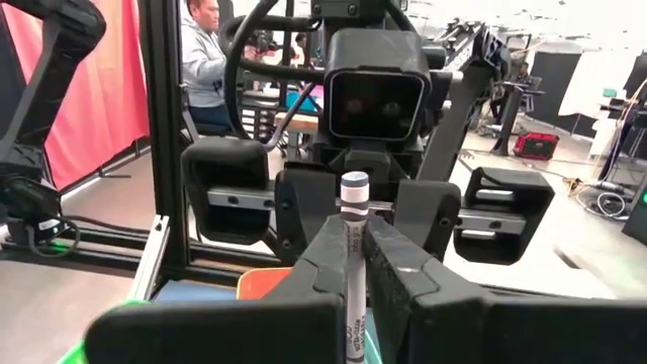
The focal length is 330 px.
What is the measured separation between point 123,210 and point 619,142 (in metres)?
4.853

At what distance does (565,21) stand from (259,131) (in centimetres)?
434.6

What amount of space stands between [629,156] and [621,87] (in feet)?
2.903

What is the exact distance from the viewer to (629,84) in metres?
3.762

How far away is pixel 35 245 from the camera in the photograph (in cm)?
49.7

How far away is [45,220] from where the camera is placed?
1.684 ft

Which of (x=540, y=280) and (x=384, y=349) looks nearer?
(x=384, y=349)

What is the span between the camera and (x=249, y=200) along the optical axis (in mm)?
178

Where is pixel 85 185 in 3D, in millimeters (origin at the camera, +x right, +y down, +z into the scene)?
(-1721, 39, 2369)

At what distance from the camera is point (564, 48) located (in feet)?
13.845

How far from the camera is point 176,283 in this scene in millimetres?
492

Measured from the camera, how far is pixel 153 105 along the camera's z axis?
415 mm

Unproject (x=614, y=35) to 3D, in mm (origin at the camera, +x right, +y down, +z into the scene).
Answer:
(3503, -1727, 3905)

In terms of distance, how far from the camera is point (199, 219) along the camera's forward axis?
0.609 feet

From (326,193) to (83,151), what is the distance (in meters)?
2.782

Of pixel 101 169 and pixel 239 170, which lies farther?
pixel 101 169

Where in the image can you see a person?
[207,61]

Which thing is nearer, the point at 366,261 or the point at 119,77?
the point at 366,261
